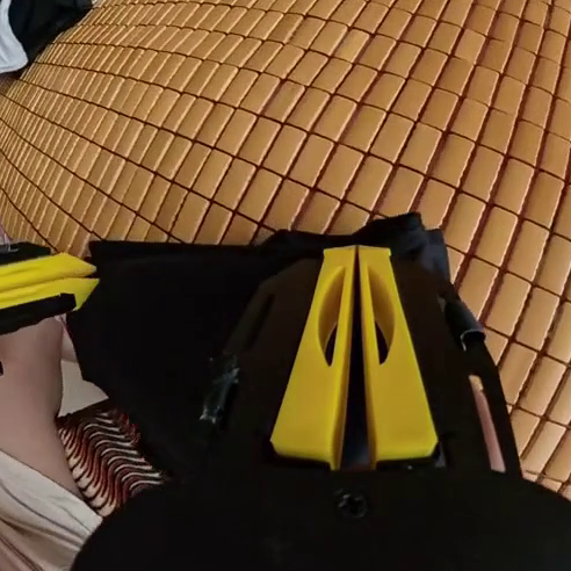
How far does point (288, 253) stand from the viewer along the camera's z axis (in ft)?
0.684

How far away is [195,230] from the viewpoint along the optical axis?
0.789 feet

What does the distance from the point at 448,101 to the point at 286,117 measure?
0.399ft

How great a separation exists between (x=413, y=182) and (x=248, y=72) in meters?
0.169

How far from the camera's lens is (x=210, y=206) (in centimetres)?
23.8

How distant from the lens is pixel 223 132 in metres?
0.240

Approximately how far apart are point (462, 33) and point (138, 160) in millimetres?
299

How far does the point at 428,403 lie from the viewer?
0.064m

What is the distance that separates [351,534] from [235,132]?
0.832ft

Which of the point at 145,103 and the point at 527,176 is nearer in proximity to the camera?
the point at 527,176

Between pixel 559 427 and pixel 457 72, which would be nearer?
pixel 559 427

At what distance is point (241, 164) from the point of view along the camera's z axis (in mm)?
232

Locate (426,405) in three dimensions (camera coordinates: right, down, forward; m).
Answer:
(0.029, 0.026, 0.063)

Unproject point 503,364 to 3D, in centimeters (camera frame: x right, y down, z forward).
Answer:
(12.9, 5.2, 16.7)

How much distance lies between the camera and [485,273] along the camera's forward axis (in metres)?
0.174

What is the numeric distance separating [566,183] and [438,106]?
10.7 cm

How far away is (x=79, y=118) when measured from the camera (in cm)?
30.9

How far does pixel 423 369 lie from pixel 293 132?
0.202 metres

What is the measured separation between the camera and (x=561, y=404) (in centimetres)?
15.0

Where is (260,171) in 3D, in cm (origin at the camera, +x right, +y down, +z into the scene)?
(-2.0, -8.1, 22.7)

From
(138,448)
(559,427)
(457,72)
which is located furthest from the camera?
(138,448)

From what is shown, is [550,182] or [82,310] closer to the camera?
[550,182]

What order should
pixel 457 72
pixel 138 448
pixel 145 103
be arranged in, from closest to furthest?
pixel 457 72, pixel 145 103, pixel 138 448
